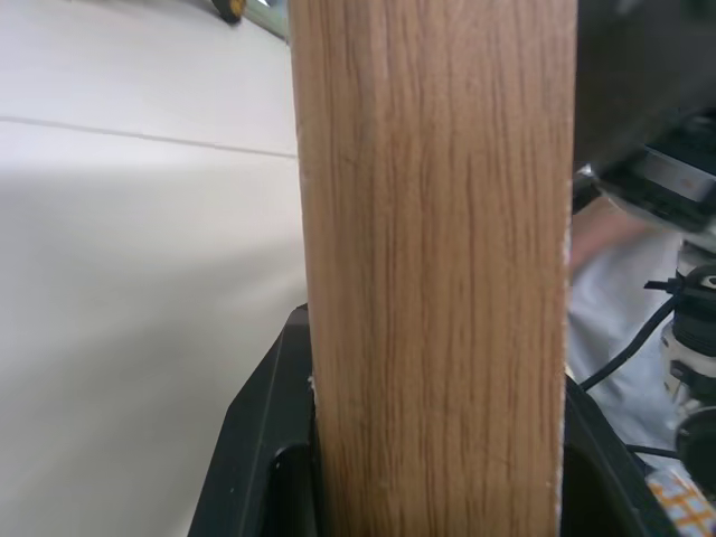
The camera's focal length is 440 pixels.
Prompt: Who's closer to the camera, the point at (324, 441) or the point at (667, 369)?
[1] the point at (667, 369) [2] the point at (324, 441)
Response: [2]

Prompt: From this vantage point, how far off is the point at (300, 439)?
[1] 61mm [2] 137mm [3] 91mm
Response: [1]

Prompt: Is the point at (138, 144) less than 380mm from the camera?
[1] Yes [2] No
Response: [1]

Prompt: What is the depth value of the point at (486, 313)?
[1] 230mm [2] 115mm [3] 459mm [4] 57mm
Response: [4]

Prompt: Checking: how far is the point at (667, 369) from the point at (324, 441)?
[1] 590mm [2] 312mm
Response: [2]

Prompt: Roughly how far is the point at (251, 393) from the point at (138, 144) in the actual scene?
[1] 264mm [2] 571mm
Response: [1]

